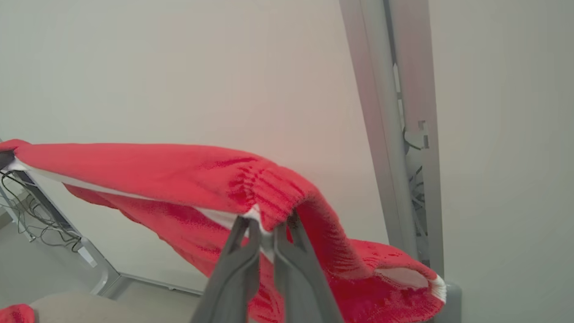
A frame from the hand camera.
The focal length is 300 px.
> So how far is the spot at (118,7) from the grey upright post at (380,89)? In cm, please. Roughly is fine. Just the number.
37
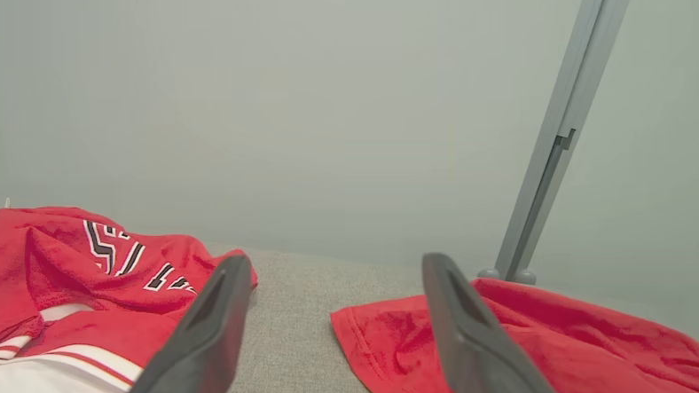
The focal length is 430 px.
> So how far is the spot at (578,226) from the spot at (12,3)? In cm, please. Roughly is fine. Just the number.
95
